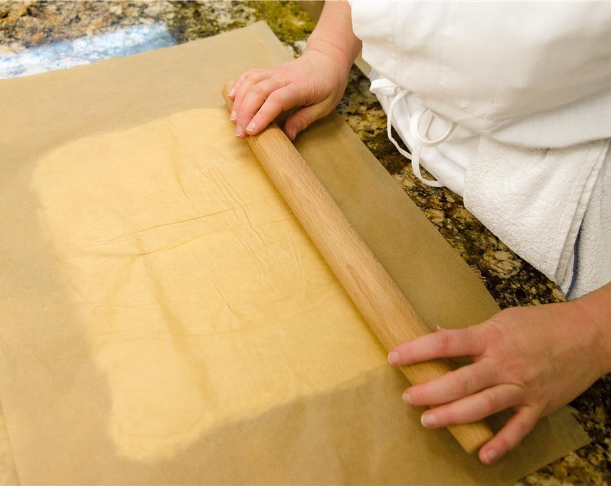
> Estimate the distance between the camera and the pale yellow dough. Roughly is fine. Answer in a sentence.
The scene depth at the pale yellow dough is 766 millimeters.
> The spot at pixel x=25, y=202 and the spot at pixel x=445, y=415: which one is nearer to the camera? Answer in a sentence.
In the depth comparison of the spot at pixel x=25, y=202 and the spot at pixel x=445, y=415, the closer one is the spot at pixel x=445, y=415.
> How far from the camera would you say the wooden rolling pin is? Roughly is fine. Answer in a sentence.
The wooden rolling pin appears at a camera distance of 748 millimeters.
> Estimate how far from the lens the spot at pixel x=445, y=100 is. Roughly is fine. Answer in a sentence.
The z-distance from the camera to the spot at pixel x=445, y=100 is 768 millimeters.
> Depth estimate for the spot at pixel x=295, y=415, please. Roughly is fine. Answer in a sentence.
The spot at pixel x=295, y=415 sits 697 millimeters from the camera.
